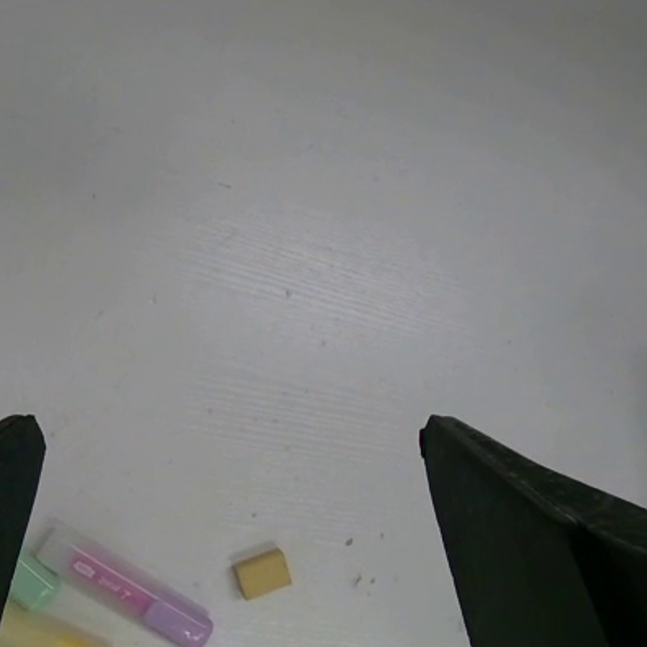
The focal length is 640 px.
Can you estimate how wide the small yellow-tan eraser actually is?
Answer:
3.3 centimeters
